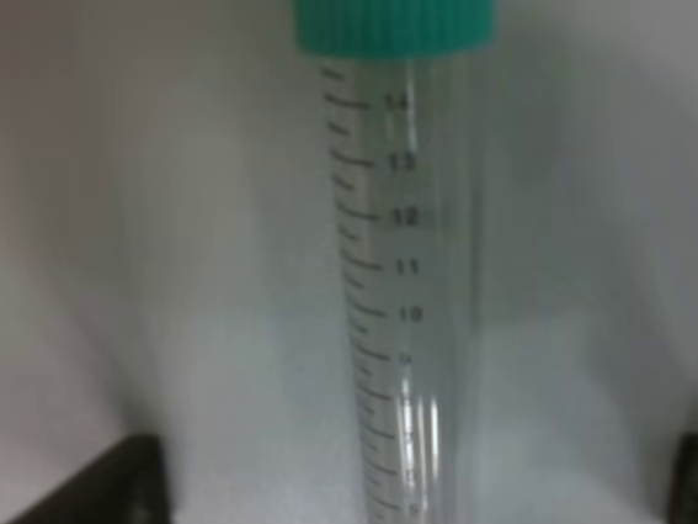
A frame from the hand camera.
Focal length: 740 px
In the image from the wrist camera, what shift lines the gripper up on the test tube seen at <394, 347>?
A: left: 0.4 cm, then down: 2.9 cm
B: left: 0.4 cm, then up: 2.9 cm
B: left: 0.4 cm, then up: 2.9 cm

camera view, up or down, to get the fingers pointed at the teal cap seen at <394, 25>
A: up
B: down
A: up

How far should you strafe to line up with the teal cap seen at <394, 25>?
left: 0.4 cm

